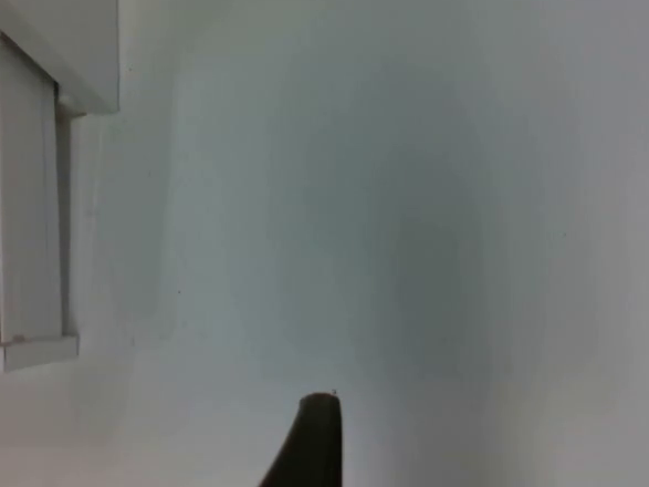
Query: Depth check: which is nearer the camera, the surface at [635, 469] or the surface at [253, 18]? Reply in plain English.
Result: Between the surface at [635, 469] and the surface at [253, 18], the one that comes first in depth is the surface at [635, 469].
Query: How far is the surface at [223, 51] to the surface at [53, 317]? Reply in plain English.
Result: The surface at [223, 51] and the surface at [53, 317] are 0.178 m apart.
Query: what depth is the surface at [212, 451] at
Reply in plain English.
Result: The surface at [212, 451] lies at roughly 0.349 m from the camera.
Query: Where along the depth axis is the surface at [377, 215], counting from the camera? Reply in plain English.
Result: The z-distance from the camera to the surface at [377, 215] is 0.370 m.
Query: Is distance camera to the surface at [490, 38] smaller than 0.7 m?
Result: Yes
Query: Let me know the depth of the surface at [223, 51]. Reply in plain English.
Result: The surface at [223, 51] has a depth from the camera of 0.399 m.
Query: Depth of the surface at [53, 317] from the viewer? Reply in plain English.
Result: The camera sees the surface at [53, 317] at a depth of 0.351 m.
